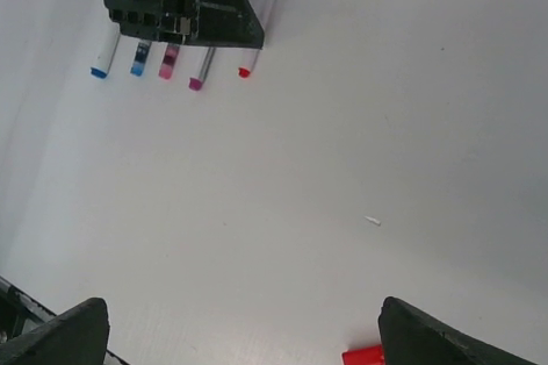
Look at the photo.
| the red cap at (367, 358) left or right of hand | right |
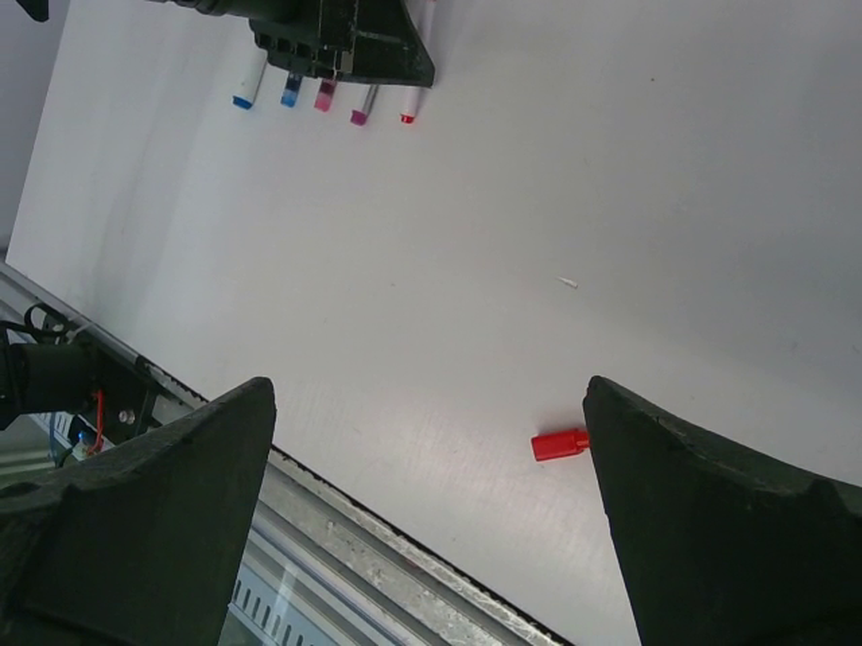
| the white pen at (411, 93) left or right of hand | left |
